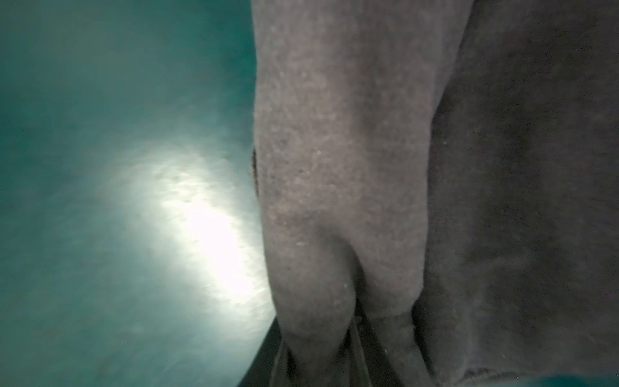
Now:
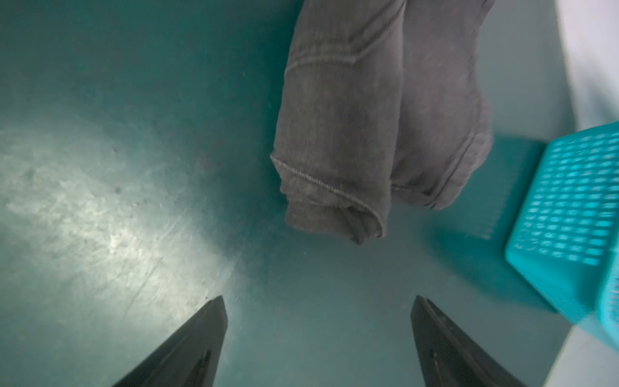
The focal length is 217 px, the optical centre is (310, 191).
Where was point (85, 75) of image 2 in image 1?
[86, 187]
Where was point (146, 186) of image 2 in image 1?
[141, 311]
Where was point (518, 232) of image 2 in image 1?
out of view
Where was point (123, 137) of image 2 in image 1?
[121, 257]
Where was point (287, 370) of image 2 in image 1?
out of view
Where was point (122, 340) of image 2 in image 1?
out of view
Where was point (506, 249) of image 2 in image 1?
out of view
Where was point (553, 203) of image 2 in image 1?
out of view
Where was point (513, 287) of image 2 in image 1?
out of view
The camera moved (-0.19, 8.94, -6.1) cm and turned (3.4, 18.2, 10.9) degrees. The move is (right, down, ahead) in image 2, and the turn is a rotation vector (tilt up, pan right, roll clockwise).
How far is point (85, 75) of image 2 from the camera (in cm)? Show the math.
In image 1: (86, 187)
Lens distortion: small, but non-square pixels can throw off triangulation
Depth ≈ 12.6 cm
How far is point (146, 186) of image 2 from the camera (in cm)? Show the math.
In image 1: (141, 311)
Lens distortion: small, but non-square pixels can throw off triangulation
Depth ≈ 14.2 cm
